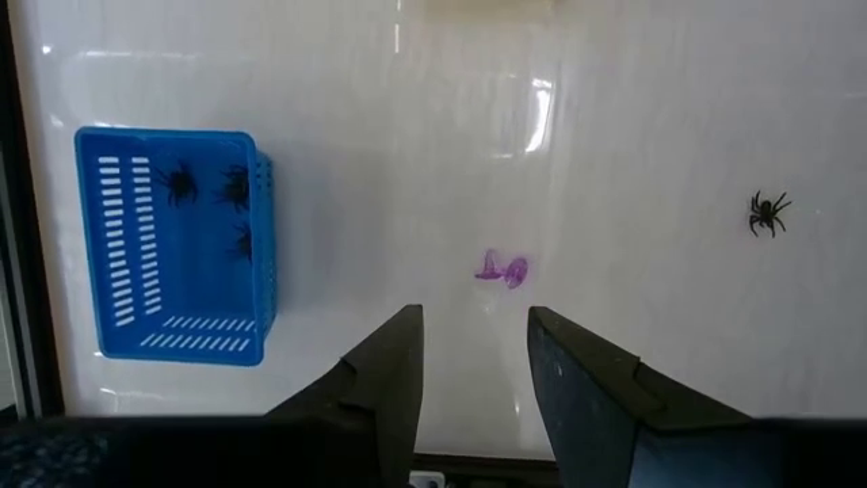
How far off is the purple trinket at (503, 270) from the hand's fingertips, in centimeters? approximately 22.4 centimeters
Does the blue basket at (129, 244) sit on the left-hand side of the gripper in this picture? Write 1 for yes and 0 for no. 1
how far do I still have to push forward to be even with the blue basket at (129, 244)
Give it in centimeters. approximately 19.1 centimeters
